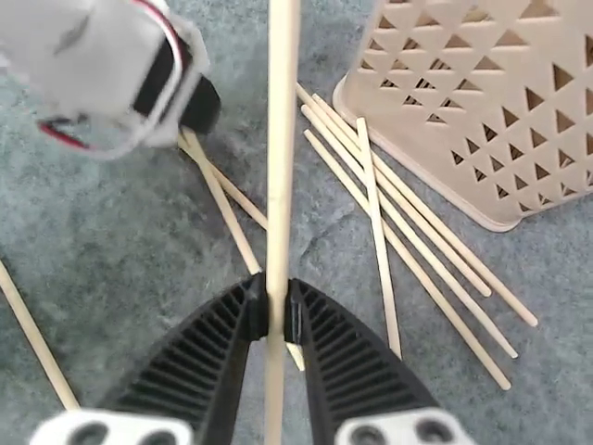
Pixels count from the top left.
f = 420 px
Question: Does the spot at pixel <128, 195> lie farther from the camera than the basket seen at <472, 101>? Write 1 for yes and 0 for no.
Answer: 1

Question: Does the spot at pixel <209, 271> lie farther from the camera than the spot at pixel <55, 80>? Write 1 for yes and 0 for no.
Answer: 1

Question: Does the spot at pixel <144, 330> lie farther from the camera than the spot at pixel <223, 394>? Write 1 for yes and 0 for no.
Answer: 1

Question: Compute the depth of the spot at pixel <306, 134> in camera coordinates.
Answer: The depth is 25.6 cm.

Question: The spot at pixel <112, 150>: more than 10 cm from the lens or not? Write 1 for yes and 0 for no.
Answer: 1

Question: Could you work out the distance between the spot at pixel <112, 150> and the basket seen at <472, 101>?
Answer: About 19.0 cm apart.

